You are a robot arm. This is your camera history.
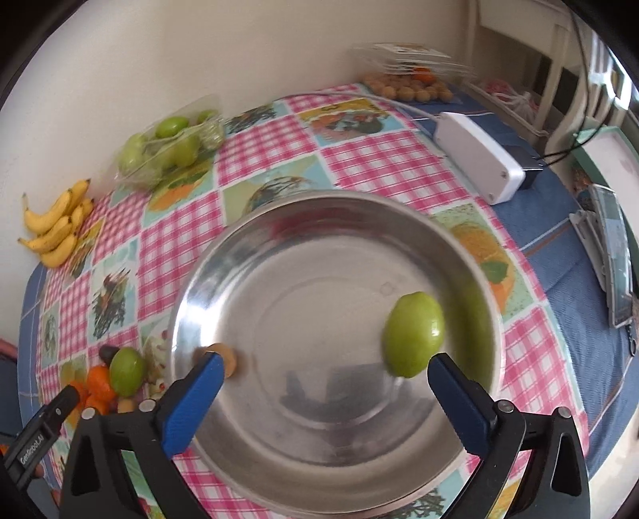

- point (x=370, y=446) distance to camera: 0.14 m.
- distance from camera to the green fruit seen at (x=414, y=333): 0.13 m.
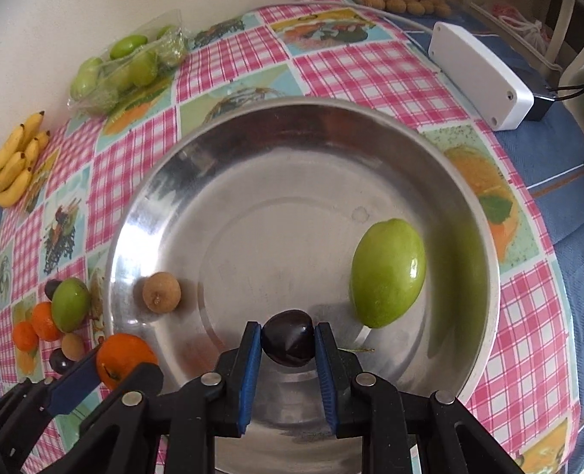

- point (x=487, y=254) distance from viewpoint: 0.11 m.
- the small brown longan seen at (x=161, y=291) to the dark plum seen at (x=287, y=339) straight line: 0.09 m.
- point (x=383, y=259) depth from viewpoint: 0.11 m.
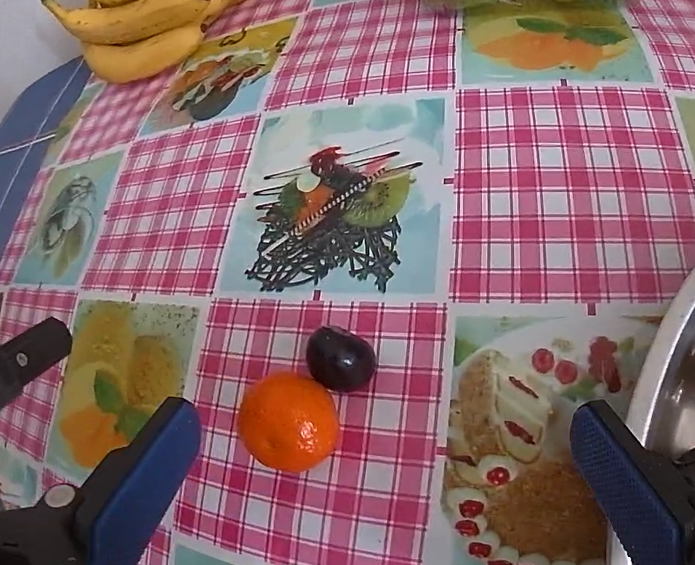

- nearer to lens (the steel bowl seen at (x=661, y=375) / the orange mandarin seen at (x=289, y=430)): The steel bowl.
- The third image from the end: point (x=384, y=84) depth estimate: 0.30 m.
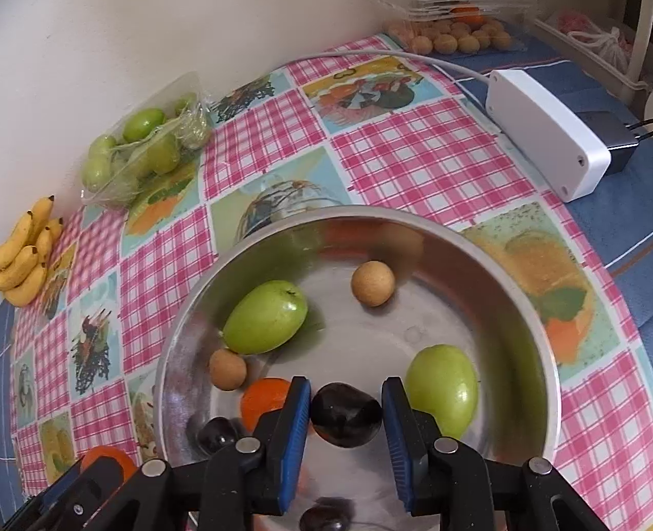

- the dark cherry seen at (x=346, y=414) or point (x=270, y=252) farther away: Point (x=270, y=252).
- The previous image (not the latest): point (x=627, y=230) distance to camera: 0.17 m.
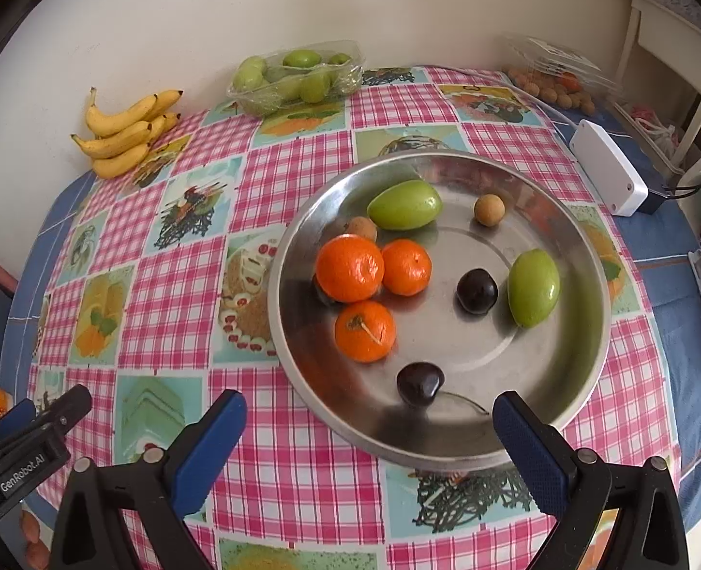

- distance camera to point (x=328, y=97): 0.34 m.
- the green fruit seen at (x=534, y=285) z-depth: 0.16 m.
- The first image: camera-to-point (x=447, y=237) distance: 0.16 m.
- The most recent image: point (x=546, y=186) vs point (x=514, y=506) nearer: Point (x=514, y=506).
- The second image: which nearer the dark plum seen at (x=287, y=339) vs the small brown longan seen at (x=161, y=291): The dark plum.
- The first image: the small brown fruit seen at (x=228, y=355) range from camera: 0.16 m.
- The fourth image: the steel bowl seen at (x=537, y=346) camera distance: 0.12 m.
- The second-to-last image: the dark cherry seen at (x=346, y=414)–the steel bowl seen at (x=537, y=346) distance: 0.10 m.
